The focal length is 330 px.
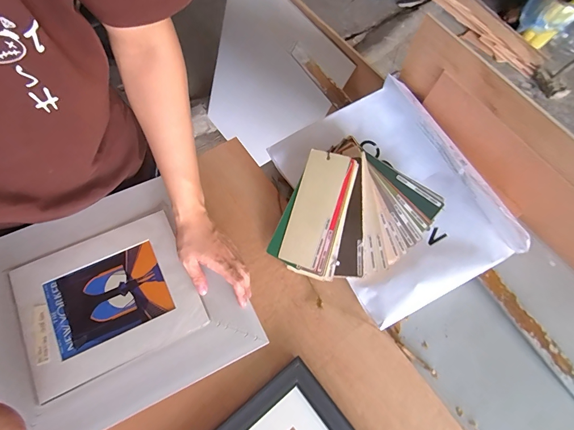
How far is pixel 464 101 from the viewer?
641 millimetres

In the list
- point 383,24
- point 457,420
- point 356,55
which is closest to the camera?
point 457,420

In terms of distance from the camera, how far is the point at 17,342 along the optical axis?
0.438 meters

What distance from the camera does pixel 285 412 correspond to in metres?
0.503

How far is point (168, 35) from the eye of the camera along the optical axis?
345 millimetres

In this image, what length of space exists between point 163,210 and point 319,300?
1.018ft

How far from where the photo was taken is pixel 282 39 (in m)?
1.003

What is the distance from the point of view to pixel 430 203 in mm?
599

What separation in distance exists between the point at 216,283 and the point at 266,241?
12.8cm

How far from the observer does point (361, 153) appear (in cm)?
57.9

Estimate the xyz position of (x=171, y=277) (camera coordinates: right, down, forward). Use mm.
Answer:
(-184, 99, 507)

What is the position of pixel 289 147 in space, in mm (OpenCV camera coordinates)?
(3, -128, 633)

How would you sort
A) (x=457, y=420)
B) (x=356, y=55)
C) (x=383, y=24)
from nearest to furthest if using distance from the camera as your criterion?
1. (x=457, y=420)
2. (x=356, y=55)
3. (x=383, y=24)

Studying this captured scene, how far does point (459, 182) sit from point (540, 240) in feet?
0.701

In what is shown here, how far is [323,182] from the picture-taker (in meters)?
0.570

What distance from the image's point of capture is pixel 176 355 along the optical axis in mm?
474

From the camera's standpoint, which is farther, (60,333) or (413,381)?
(413,381)

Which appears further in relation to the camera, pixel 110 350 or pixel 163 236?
pixel 163 236

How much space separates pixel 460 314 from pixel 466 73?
41.7 centimetres

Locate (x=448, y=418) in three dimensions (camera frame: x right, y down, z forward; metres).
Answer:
(0.250, 0.320, 0.552)

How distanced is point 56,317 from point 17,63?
38.6 centimetres

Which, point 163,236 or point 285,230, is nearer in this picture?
point 163,236

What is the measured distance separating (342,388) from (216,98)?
3.859 ft
